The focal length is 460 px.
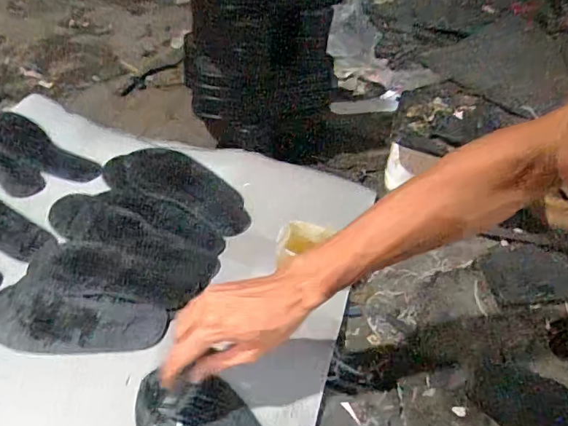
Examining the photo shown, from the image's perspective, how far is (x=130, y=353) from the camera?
55.0 cm

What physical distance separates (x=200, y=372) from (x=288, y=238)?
0.258 metres

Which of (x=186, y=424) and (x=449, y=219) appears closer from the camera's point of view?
(x=449, y=219)

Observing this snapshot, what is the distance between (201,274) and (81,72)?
26.18 inches

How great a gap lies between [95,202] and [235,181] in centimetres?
23.4

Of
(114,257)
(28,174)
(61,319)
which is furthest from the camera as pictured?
(28,174)

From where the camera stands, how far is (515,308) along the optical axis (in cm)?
67.4

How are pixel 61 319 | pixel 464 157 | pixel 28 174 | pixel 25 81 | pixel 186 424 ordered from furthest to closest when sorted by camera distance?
pixel 25 81 → pixel 28 174 → pixel 61 319 → pixel 186 424 → pixel 464 157

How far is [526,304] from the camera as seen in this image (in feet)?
2.223

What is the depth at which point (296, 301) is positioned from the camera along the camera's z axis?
17.60 inches

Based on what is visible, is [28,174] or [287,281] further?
[28,174]

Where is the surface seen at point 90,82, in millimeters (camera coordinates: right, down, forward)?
(-447, -301, 1053)

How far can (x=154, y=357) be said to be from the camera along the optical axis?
1.758 feet

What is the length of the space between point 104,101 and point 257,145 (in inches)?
17.76

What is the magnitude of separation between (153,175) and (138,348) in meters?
0.344

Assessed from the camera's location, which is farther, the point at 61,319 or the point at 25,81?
the point at 25,81

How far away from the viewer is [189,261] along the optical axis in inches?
26.60

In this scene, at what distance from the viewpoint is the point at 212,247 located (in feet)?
2.319

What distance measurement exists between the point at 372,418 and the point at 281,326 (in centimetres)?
17.9

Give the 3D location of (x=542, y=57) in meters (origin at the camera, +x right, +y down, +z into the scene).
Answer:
(0.419, -0.253, 0.737)

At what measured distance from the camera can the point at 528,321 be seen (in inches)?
26.04

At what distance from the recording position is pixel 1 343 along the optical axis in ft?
1.858

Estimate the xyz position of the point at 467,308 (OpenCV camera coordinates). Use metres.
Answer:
(0.272, 0.141, 0.675)
